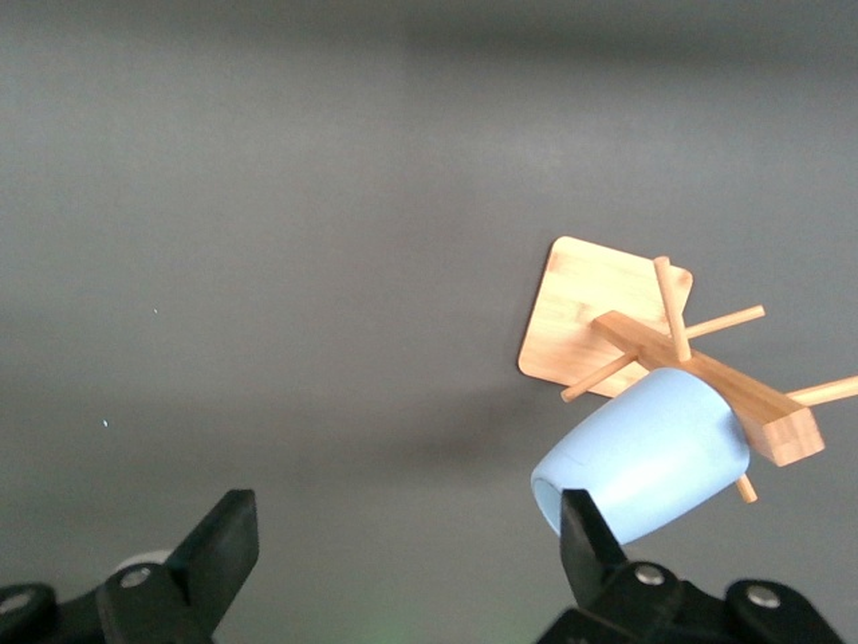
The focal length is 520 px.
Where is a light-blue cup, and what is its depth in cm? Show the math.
Pixel: (662, 446)
Edge pixels: (549, 522), (726, 404)
Apparent size = √((726 − 549)² + (522 − 404)²) = 213 px
True size ≈ 12.3 cm
Distance = focal length × true size / apparent size = 520 × 12.3 / 213 = 30.0 cm
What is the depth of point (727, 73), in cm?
56.2
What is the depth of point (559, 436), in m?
0.619
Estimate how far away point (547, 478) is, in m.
0.304
